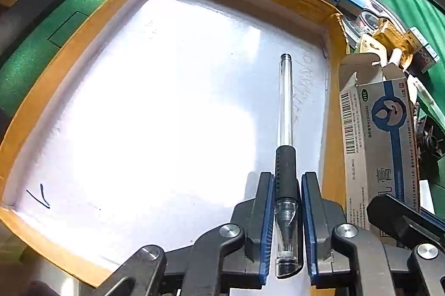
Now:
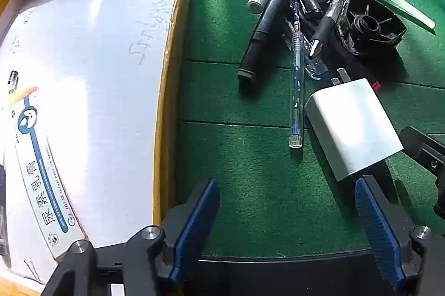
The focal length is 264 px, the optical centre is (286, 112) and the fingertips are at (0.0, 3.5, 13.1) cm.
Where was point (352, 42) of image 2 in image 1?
[419, 151]
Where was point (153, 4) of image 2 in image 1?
[301, 72]
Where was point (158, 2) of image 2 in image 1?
[304, 72]
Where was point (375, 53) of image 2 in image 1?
[426, 160]
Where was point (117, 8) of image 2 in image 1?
[269, 58]
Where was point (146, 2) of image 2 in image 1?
[294, 66]
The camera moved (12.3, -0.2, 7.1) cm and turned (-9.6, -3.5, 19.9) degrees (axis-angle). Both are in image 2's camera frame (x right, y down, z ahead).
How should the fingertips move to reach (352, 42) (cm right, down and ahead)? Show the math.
Match in image 1: (419, 151)
Lens distortion: too large to triangulate
Depth by eye ~ 20.7 cm
Right of the camera ~ 5.4 cm
Down from the camera ~ -5.7 cm
From the fingertips = (right, down, depth) - fingertips = (5.4, -5.7, 20.7) - (0.0, 3.5, 13.1) = (5.4, -9.2, 7.6) cm
If I closed now, would that point be between the fingertips? no
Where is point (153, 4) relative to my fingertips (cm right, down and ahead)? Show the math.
Match in image 1: (301, 72)
Lens distortion: too large to triangulate
Depth by eye ~ 19.0 cm
Right of the camera ~ -11.3 cm
Down from the camera ~ -9.1 cm
From the fingertips = (right, down, depth) - fingertips = (-11.3, -9.1, 19.0) - (0.0, 3.5, 13.1) = (-11.3, -12.6, 5.9) cm
If I closed now, would that point be between the fingertips? no
